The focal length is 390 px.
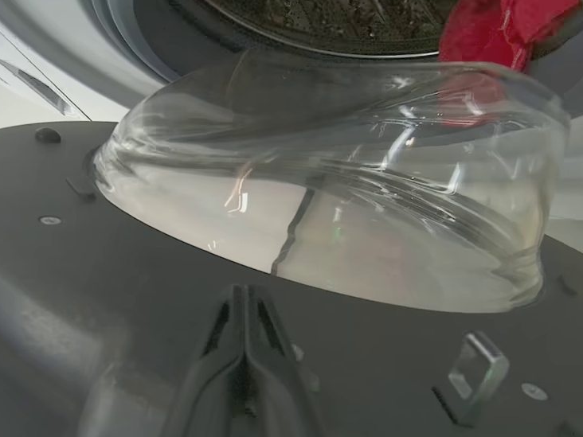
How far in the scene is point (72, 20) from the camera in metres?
0.247

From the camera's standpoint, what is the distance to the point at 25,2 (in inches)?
9.12

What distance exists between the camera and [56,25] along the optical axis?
25.6 cm

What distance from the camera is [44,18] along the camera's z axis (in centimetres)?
24.8

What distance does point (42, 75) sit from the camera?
357 mm
